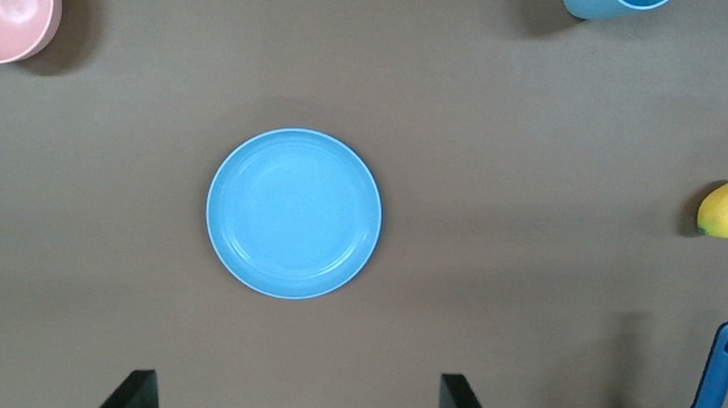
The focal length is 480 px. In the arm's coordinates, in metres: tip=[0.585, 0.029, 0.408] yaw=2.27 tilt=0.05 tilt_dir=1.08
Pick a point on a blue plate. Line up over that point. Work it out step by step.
Blue plate: at (294, 213)
Going straight down, the gripper lands at: (316, 207)
Offset right in the image ≈ -0.026 m
Offset up in the image ≈ -0.007 m
Image right, in the arm's axes = (cos(yaw), sin(yaw)) = (cos(2.27), sin(2.27)) = (-0.644, 0.765)
Image up, in the arm's axes = (-sin(yaw), cos(yaw)) = (-0.765, -0.644)
Move = offset right · image right + offset up · image up = -0.026 · (-0.644, 0.765) + (-0.007) · (-0.765, -0.644) = (0.022, -0.015) m
New position = tip + move = (0.585, 0.029) + (0.022, -0.015) = (0.607, 0.014) m
Length of the move = √(0.022² + (-0.015)²) = 0.027 m
Lined up before moving (within 0.02 m)? 0.027 ≥ 0.02, so no
